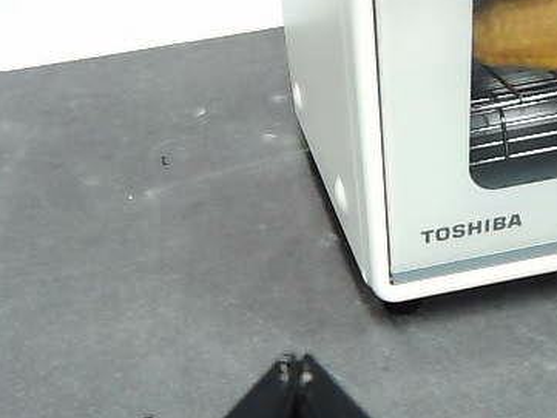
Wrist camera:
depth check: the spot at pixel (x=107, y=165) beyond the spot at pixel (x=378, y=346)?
yes

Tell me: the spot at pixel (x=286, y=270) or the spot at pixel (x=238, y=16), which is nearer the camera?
the spot at pixel (x=286, y=270)

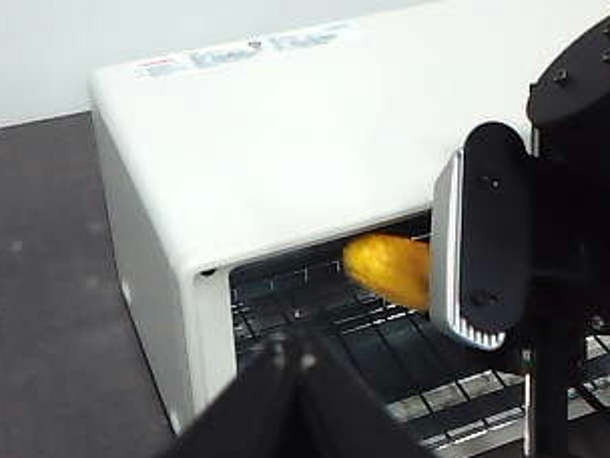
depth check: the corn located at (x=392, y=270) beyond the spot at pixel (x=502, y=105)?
no

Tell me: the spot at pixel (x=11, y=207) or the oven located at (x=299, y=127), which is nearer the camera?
the oven located at (x=299, y=127)

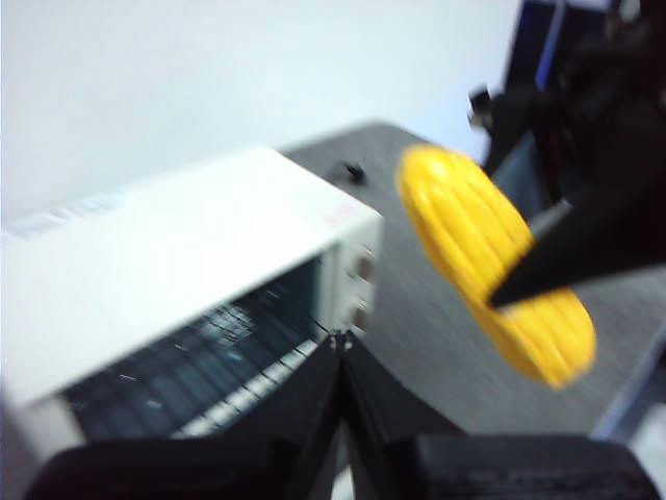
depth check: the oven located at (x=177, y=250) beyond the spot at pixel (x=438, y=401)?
no

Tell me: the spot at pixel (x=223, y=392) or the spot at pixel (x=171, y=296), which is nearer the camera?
the spot at pixel (x=171, y=296)

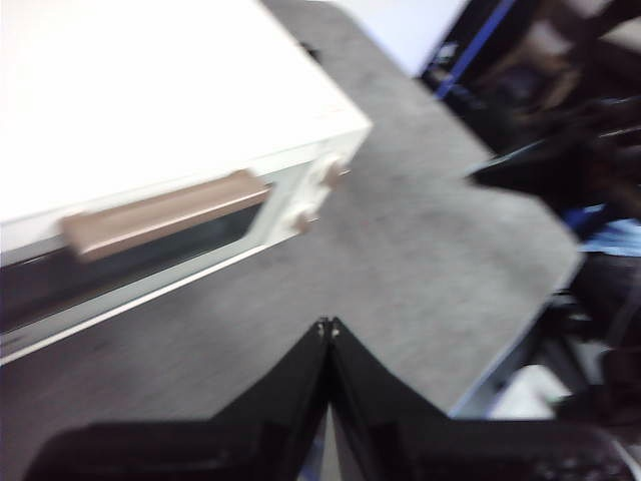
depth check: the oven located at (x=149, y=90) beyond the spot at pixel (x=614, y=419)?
no

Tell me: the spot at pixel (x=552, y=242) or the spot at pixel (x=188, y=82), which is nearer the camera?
the spot at pixel (x=188, y=82)

